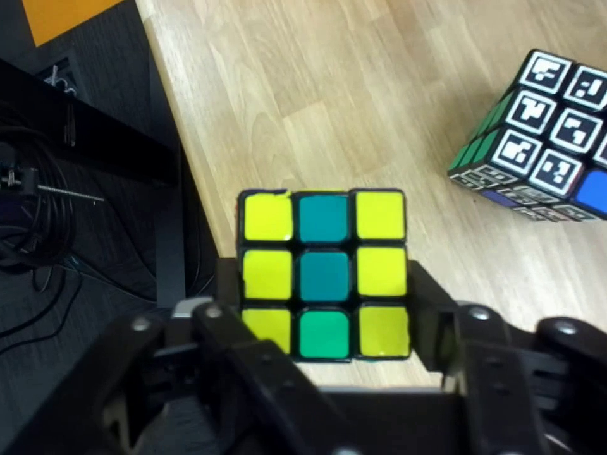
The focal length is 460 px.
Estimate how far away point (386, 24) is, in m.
0.27
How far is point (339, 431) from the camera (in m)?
0.07
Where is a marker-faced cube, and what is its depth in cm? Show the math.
Location: (558, 133)
Edge pixels: (522, 213), (592, 67)
Span in pixels = sqrt((592 - 522)^2 + (213 - 67)^2) = 162 px
Actual span: about 7.0 cm
Depth = focal length * actual span / span in pixels = 460 * 7.0 / 162 = 19.9 cm
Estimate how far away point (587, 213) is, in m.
0.19
